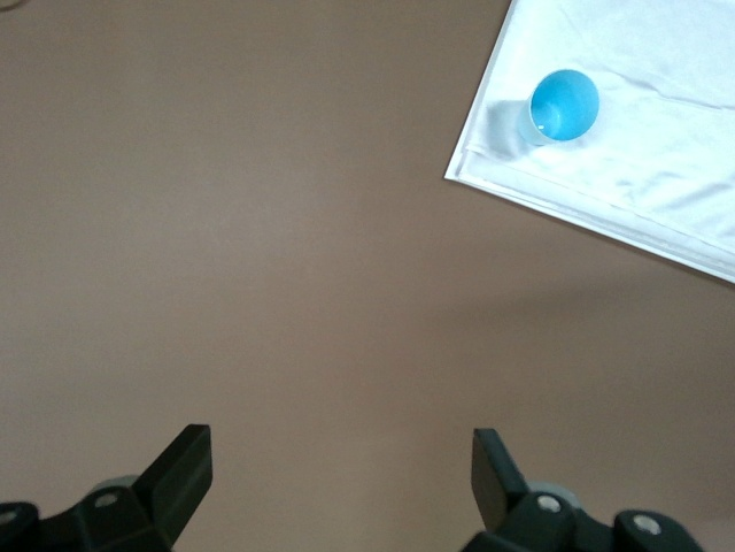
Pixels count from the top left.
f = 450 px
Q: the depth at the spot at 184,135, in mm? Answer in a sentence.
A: The z-distance from the camera to the spot at 184,135 is 583 millimetres.
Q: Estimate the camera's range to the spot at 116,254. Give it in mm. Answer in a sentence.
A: The distance between the lens and the spot at 116,254 is 609 millimetres.
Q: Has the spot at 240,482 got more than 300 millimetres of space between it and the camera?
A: yes
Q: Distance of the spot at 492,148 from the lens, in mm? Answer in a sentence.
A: In this image, the depth of the spot at 492,148 is roughly 564 millimetres.
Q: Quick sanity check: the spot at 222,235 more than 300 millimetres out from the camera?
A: yes
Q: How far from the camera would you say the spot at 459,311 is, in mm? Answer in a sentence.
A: The scene depth at the spot at 459,311 is 598 millimetres.
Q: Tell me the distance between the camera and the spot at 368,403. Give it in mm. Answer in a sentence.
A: The range from the camera to the spot at 368,403 is 621 millimetres.
